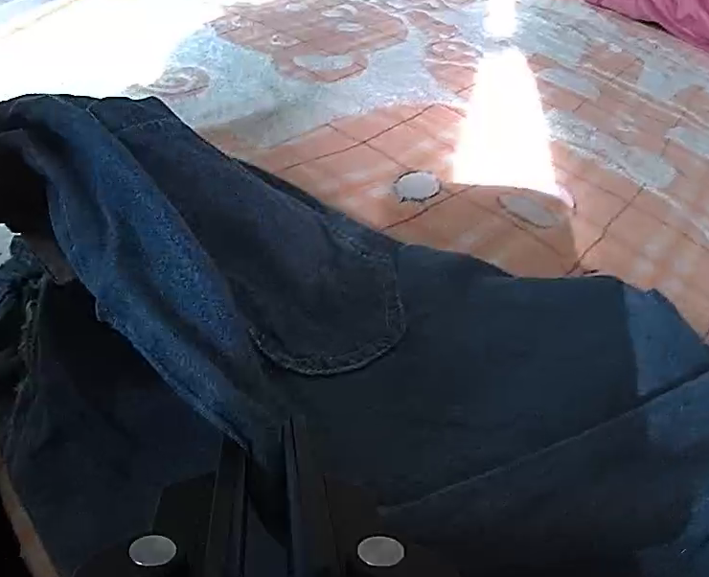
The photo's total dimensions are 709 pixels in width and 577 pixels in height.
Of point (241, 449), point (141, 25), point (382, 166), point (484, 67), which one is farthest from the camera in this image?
point (141, 25)

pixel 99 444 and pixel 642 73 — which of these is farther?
pixel 642 73

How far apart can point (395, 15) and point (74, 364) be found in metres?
0.504

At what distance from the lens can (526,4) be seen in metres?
0.640

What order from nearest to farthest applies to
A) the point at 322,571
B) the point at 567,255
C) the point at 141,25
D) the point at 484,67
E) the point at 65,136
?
the point at 322,571
the point at 65,136
the point at 567,255
the point at 484,67
the point at 141,25

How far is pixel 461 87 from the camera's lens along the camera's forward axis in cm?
42.5

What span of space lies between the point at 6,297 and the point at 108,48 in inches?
13.99

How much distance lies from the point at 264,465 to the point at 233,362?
0.025 meters

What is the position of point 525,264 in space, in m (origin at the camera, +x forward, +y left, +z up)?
(0.274, -0.083, 0.012)

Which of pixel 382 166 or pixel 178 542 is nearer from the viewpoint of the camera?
pixel 178 542

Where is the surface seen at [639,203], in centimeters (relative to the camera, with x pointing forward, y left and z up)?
(32.4, -17.5, 5.0)

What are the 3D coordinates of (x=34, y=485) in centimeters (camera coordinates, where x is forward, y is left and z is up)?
(16.8, 10.6, -6.8)

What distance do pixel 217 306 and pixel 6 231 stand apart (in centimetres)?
22.2

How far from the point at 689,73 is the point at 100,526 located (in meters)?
0.653

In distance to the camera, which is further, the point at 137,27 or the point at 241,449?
the point at 137,27

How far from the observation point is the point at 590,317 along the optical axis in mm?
226

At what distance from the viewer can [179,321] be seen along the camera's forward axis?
0.400ft

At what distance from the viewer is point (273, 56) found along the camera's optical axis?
1.488ft

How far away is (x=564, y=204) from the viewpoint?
0.317 m

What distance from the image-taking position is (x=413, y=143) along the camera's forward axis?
0.356 meters

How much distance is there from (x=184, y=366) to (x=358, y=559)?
0.202ft

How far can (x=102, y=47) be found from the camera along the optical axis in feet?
1.581

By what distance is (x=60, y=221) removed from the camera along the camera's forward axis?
14.3cm
